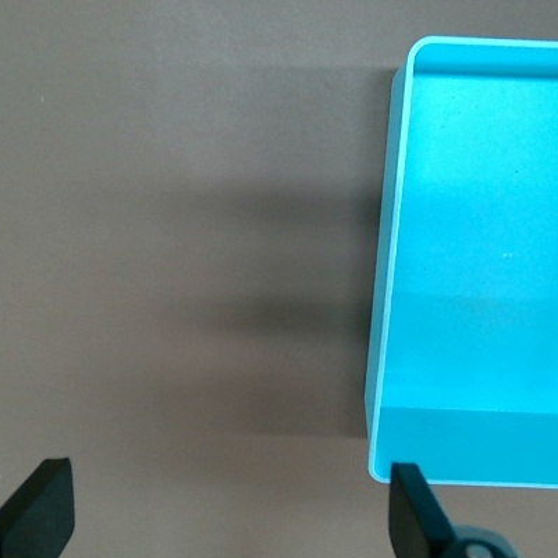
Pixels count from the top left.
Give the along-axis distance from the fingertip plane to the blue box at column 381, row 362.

228 mm

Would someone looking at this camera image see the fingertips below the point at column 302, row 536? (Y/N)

N

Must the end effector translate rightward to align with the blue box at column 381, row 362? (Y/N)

Y

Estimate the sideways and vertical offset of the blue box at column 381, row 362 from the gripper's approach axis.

right 93 mm, down 27 mm

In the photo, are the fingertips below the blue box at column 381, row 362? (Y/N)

Y

